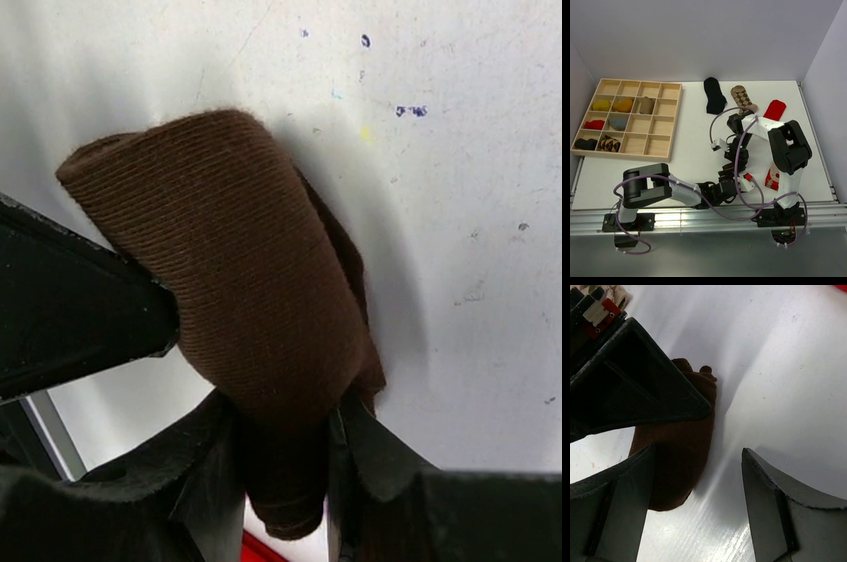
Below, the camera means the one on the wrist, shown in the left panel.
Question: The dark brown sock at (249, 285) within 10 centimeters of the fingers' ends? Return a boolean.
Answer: true

